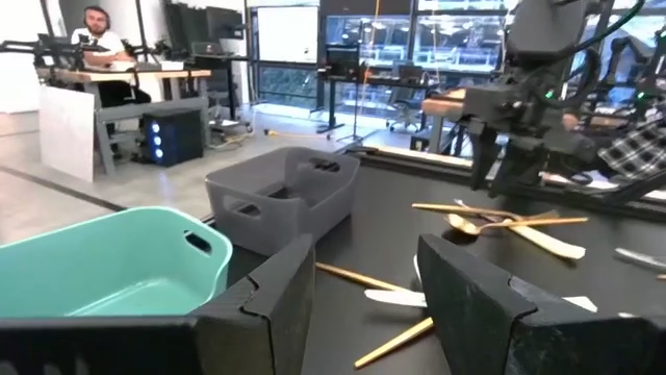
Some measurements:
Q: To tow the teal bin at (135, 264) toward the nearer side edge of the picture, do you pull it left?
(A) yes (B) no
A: A
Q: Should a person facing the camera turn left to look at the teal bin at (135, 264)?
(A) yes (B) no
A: B
